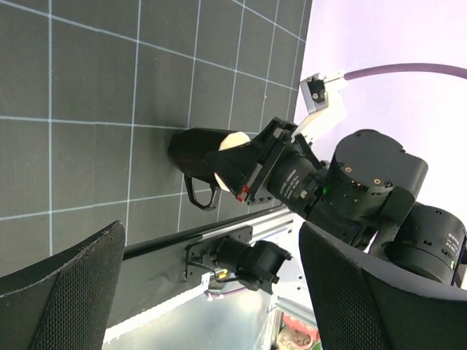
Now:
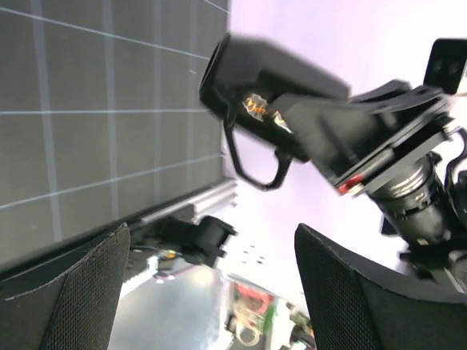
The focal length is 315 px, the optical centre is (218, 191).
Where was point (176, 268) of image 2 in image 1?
[227, 289]
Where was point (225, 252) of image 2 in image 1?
[278, 278]
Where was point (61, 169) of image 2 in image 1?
[136, 179]
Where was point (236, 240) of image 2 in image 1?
[293, 268]
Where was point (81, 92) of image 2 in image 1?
[163, 109]
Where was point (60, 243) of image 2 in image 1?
[126, 248]
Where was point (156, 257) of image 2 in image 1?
[209, 274]
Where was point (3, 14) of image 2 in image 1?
[110, 39]
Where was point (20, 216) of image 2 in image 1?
[96, 218]
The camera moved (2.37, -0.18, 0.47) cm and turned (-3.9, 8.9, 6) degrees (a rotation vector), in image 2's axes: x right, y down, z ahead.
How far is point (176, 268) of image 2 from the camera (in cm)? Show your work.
Same point in image 1: (227, 289)
Lens distortion: small
Without the rotation = (227, 289) rotated by (3.9, -8.9, -6) degrees = (187, 267)
Parallax in x = 187 - 176 = 11 px
Pixels from centre = 187 - 218 = -31 px
Depth = (focal length * move right - pixels from centre * move ahead) / parallax = (315 * 2.37 - (-31) * 0.47) / 11 = (746.55 - (-14.57)) / 11 = 761.12 / 11 = 69.2 cm
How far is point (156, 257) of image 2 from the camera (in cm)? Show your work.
Same point in image 1: (209, 274)
Lens distortion: small
Without the rotation = (209, 274) rotated by (3.9, -8.9, -6) degrees = (168, 256)
Parallax in x = 168 - 156 = 12 px
Pixels from centre = 168 - 218 = -50 px
Depth = (focal length * move right - pixels from centre * move ahead) / parallax = (315 * 2.37 - (-50) * 0.47) / 12 = (746.55 - (-23.5)) / 12 = 770.05 / 12 = 64.2 cm
